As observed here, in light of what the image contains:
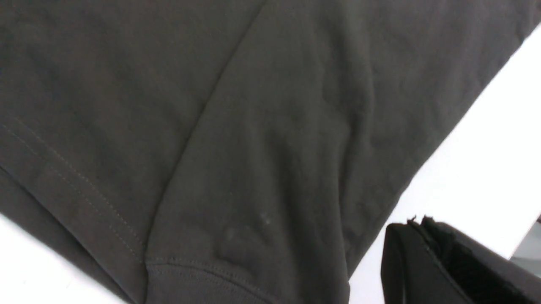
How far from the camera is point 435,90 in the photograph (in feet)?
0.899

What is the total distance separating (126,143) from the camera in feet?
0.670

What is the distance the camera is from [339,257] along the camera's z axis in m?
0.228

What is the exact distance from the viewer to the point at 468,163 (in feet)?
0.901

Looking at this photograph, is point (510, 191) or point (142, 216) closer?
point (142, 216)

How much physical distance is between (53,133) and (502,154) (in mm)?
297

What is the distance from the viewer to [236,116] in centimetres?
22.4

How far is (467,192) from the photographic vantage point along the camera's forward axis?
27.0 centimetres

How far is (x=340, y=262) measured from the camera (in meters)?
0.227

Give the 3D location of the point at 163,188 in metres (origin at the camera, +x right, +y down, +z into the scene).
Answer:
(-0.059, 0.017, 0.207)

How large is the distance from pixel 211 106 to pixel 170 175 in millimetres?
46

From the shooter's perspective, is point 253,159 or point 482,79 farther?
point 482,79

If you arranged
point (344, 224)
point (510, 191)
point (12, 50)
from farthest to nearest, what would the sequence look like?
point (510, 191)
point (344, 224)
point (12, 50)

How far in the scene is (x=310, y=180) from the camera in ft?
0.759

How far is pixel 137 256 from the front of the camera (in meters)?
0.199

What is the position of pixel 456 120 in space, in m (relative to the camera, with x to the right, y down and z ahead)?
(0.133, -0.027, 0.277)

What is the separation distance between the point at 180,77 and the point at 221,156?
0.051m

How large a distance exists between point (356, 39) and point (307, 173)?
10.1 centimetres

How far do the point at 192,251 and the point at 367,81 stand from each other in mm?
156

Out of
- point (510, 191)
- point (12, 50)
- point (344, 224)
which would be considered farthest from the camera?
point (510, 191)

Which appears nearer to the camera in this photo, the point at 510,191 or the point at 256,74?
the point at 256,74

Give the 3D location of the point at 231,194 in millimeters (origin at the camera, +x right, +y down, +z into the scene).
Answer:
(-23, 21, 216)

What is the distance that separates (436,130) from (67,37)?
0.781 feet
